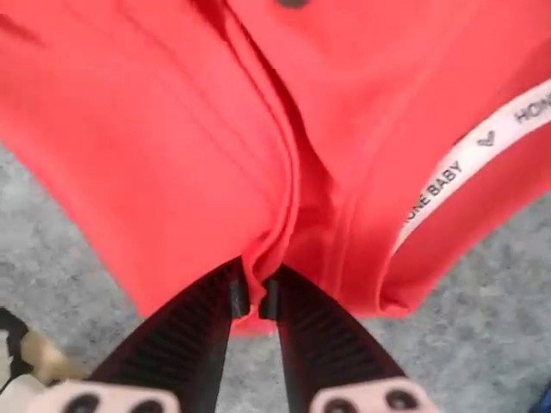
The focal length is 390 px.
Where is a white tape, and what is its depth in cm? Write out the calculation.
Position in the image: (465, 168)
Endpoints: (454, 145), (476, 172)
Size in the image = √((476 - 454)² + (172 - 145)²) = 35 px
Physical size ≈ 1.1 cm
Depth = focal length × physical size / size in the image = 390 × 1.1 / 35 = 12.3 cm
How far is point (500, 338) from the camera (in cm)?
14.9
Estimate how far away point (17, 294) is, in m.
0.146
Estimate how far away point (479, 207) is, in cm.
11.6
